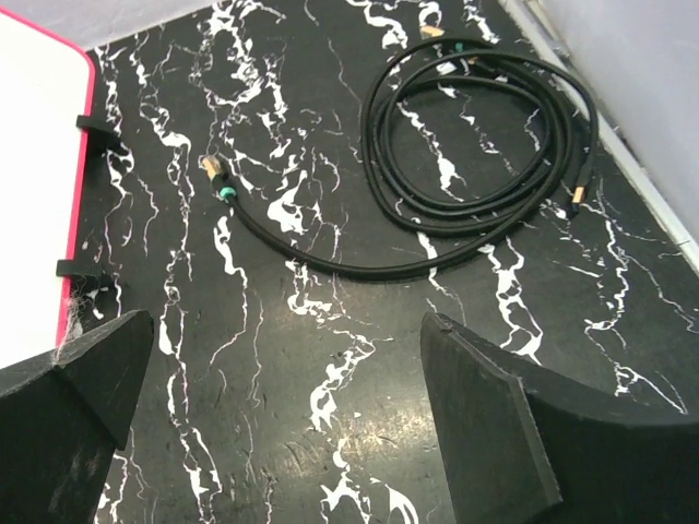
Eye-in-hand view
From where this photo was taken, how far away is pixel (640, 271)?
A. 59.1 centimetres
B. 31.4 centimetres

B

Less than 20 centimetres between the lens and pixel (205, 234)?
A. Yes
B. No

B

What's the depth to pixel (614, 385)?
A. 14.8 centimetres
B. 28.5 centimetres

B

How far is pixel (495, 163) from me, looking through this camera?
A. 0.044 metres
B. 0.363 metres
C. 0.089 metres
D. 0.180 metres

B

